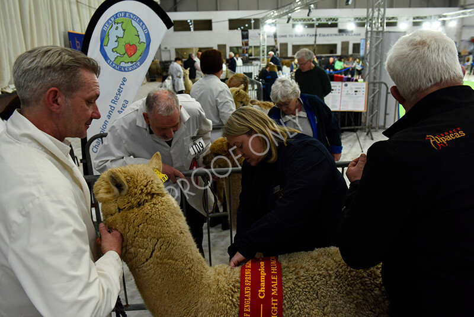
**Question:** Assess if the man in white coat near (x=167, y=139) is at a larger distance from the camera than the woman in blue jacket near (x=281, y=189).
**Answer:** Yep

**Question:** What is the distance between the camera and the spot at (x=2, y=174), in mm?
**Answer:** Around 1469 mm

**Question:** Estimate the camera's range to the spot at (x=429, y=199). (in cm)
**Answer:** Around 149.0 cm

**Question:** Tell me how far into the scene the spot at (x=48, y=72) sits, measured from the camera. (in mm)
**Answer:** Around 1547 mm

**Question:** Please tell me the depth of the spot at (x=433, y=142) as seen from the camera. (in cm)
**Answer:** Around 148.7 cm

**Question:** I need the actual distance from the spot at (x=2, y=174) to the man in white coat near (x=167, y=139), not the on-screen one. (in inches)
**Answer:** Around 54.6 in

